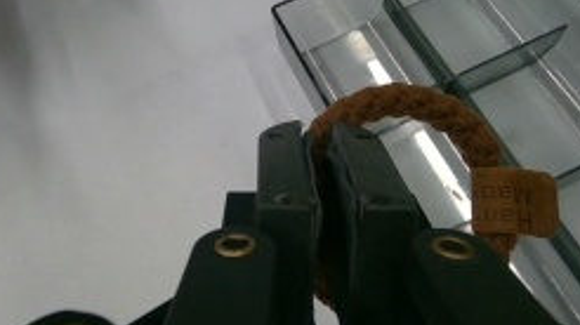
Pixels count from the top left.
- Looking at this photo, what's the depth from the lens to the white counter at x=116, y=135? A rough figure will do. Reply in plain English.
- The white counter lies at roughly 272 millimetres from the camera.
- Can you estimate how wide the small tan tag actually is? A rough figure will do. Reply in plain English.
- Width-wise, the small tan tag comes in at 14 millimetres.
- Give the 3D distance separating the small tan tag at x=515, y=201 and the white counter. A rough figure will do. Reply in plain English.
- From the small tan tag to the white counter it is 221 millimetres.
